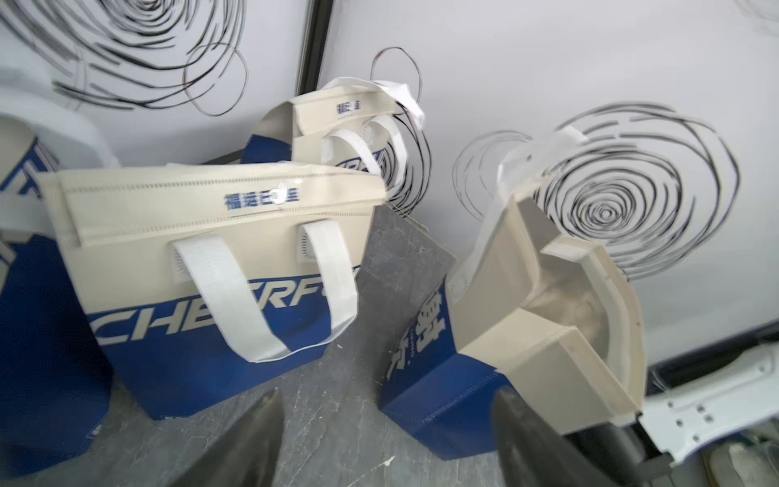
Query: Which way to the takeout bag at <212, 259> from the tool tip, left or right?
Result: The takeout bag at <212, 259> lies to the gripper's left.
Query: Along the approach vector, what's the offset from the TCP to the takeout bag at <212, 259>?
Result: In the pointing direction, the distance still to close between the jaws and the takeout bag at <212, 259> is 85 millimeters.
